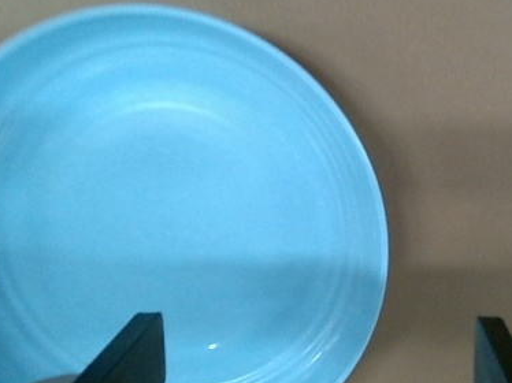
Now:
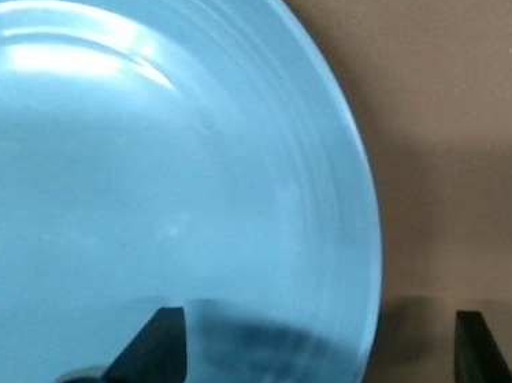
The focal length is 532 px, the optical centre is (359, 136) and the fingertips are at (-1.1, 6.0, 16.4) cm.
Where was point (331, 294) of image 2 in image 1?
[357, 238]
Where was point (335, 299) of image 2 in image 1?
[360, 241]
